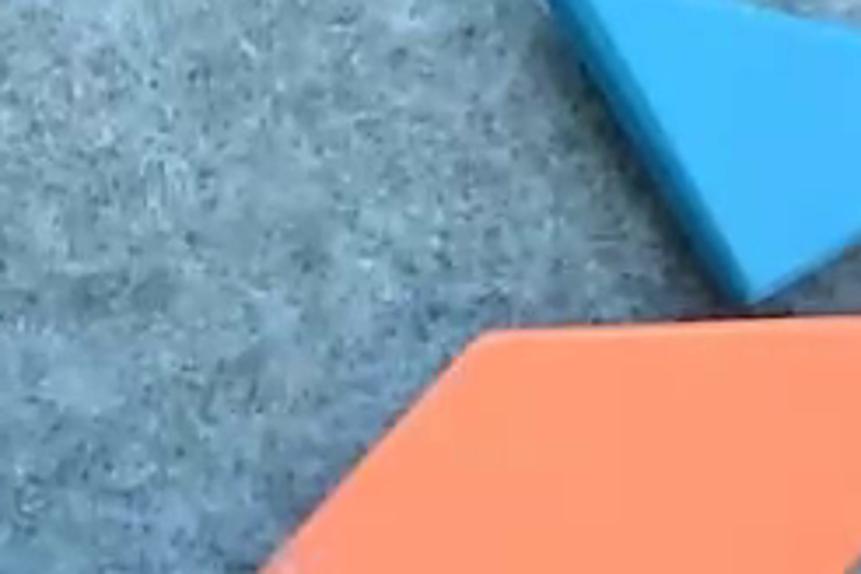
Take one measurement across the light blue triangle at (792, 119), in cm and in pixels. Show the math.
Real size ≈ 2.4 cm
Opposite edges: (748, 302), (817, 19)
Size in pixels = √((817 − 748)² + (302 − 19)²) = 291 px
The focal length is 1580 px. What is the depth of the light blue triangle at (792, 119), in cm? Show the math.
Depth = focal length × real size / size in pixels = 1580 × 2.4 / 291 = 13.0 cm
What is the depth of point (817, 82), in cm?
13.0
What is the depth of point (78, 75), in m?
0.140
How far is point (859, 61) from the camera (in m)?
0.130
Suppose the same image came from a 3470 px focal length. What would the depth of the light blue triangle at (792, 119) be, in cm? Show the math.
Depth = focal length × real size / size in pixels = 3470 × 2.4 / 291 = 28.6 cm
